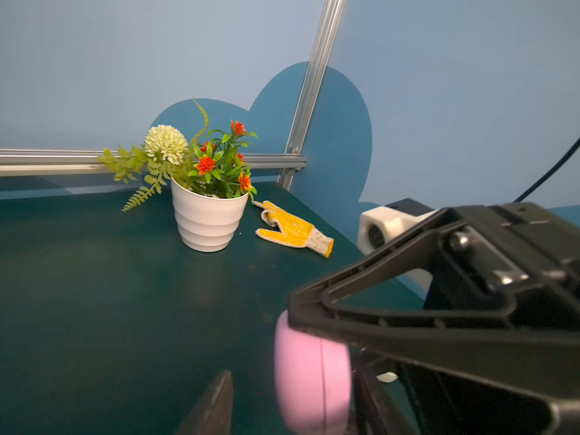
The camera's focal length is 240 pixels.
From the lens, point x=7, y=401 is about 20.7 cm away.
The range from the camera to point x=379, y=180 is 61.4 cm.
The estimated depth of point x=213, y=350 from the camera is 30.1 cm.
The actual distance between point x=213, y=350 and point x=13, y=106 is close to 44.6 cm.
The distance from the camera to point x=13, y=106 is 37.7 cm.
The distance of point x=34, y=172 from point x=379, y=180 is about 64.9 cm.
The estimated depth of point x=212, y=291 from the camera is 37.5 cm.
